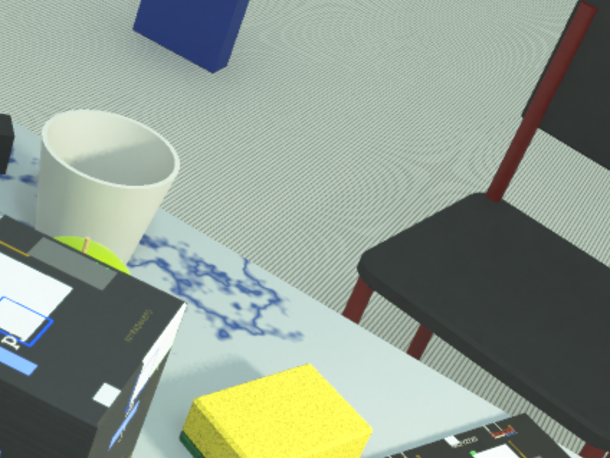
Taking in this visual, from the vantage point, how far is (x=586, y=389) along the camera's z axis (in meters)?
1.62

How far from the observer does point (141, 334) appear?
1.259ft

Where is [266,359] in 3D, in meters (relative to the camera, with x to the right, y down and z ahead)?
(-0.023, 0.077, 0.705)

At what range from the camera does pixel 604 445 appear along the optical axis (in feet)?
5.13

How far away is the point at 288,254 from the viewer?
2.52 metres

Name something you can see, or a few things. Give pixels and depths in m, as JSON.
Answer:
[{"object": "cup", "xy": [104, 159], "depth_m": 0.733}, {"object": "sponge", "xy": [274, 435], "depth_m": 0.606}]

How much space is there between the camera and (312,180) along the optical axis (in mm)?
2816

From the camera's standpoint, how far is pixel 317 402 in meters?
0.64

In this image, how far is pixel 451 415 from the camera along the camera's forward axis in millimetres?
722

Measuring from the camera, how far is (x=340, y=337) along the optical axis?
2.454 feet
